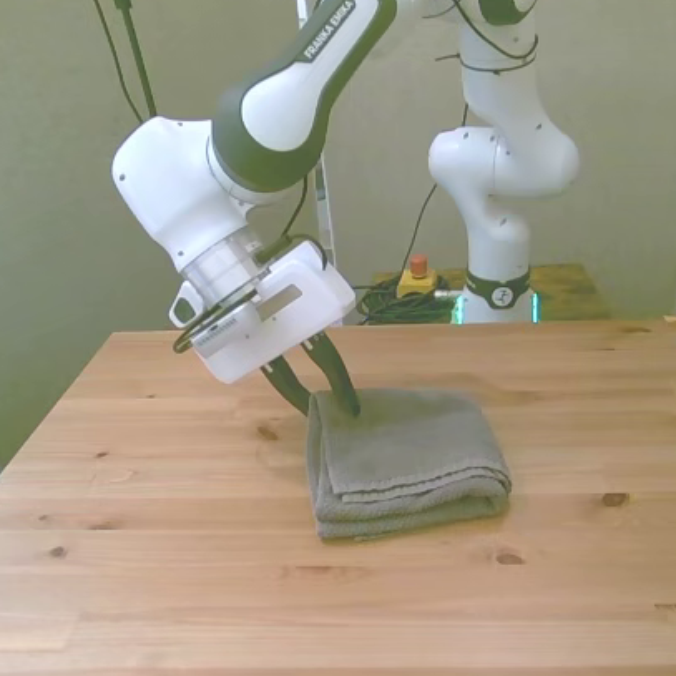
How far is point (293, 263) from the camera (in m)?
0.62
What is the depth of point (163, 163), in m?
0.61
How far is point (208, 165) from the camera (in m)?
0.64
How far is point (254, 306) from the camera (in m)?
0.67
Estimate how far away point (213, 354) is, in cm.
71.8
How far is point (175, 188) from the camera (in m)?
0.61
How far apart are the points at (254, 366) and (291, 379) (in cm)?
4.2
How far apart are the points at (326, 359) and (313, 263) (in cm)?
10.4
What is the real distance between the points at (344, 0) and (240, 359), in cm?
37.0
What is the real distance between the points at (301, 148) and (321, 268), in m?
0.11
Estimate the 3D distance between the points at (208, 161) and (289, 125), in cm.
11.9
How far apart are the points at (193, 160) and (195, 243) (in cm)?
8.1
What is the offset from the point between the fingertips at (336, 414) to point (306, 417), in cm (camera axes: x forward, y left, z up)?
0.4, 3.4, -0.4
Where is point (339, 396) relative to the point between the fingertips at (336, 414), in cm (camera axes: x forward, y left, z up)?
-3.0, -0.7, 2.1
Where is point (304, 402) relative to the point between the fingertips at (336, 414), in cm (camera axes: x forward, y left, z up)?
0.4, 3.6, 1.3
